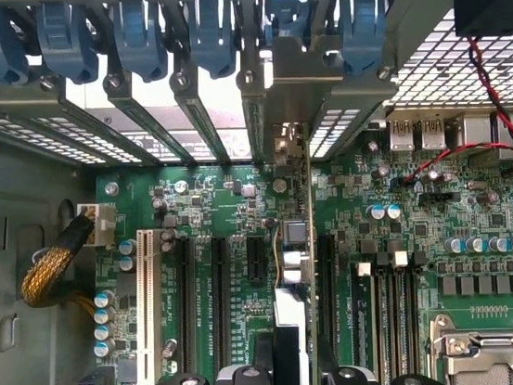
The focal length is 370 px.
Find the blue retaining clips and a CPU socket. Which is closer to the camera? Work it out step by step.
Blue retaining clips: at (208, 33), depth ~ 9.6 cm
CPU socket: at (496, 370), depth ~ 20.6 cm
Comparison: 9.6 < 20.6
Answer: blue retaining clips
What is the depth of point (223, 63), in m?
0.102
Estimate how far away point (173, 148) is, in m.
0.182
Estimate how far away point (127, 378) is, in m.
0.206
